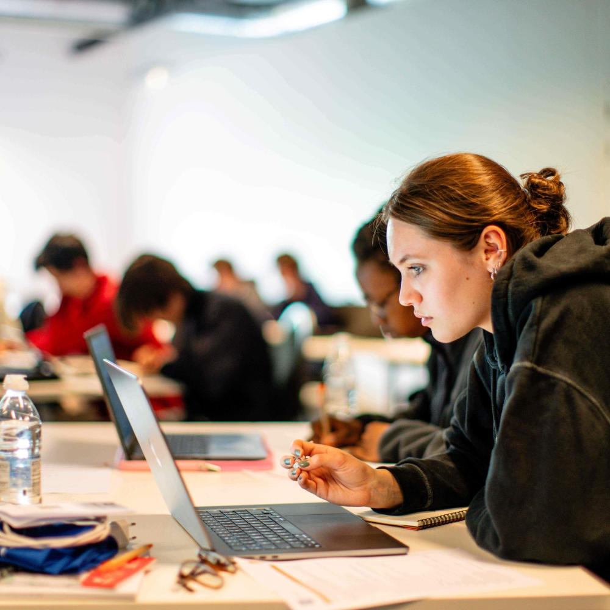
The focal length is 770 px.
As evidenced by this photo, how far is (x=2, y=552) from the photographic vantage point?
91 centimetres

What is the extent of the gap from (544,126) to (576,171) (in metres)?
0.48

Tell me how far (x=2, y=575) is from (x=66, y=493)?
460mm

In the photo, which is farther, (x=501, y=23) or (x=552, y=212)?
(x=501, y=23)

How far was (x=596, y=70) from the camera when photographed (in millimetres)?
2297

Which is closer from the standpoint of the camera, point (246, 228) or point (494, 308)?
point (494, 308)

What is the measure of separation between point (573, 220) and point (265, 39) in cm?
652

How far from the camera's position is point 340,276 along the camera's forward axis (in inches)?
274

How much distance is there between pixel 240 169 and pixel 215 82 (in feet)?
3.15

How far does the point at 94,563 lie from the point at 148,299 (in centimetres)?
220

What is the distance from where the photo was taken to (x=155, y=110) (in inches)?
341

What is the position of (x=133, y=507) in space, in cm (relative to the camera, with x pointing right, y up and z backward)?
(-28, -34, -127)

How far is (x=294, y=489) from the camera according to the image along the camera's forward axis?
1413 millimetres

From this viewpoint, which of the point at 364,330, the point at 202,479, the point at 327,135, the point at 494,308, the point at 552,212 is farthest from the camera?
the point at 327,135

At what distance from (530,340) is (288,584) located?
43 cm

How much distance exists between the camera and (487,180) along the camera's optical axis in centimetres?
121

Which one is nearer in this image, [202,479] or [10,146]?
[202,479]

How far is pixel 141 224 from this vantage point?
901 cm

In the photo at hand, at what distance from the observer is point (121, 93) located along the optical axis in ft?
29.7

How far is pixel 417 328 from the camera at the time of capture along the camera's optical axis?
191 centimetres

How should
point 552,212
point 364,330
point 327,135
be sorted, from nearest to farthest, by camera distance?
point 552,212
point 364,330
point 327,135

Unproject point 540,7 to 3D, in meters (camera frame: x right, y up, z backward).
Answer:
(0.85, 1.07, -2.77)

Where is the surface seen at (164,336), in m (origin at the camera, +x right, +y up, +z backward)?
(-1.10, -0.24, -5.97)
